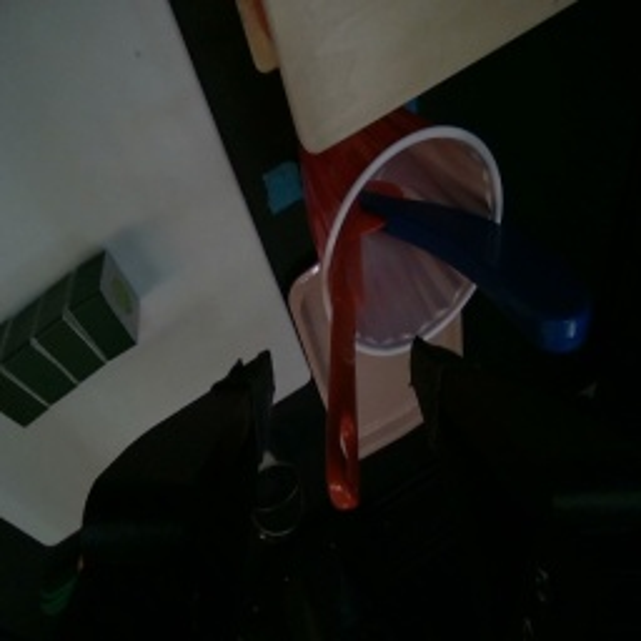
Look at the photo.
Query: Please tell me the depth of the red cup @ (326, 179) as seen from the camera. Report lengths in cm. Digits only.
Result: 20.2
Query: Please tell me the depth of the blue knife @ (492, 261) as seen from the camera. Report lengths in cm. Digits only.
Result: 19.2
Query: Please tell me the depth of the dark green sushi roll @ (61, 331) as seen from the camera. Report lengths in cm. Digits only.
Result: 23.7
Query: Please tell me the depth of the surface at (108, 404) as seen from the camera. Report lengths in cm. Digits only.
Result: 32.2
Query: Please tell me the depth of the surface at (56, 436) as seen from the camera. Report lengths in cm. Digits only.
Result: 31.9
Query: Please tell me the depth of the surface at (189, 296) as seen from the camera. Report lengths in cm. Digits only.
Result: 30.1
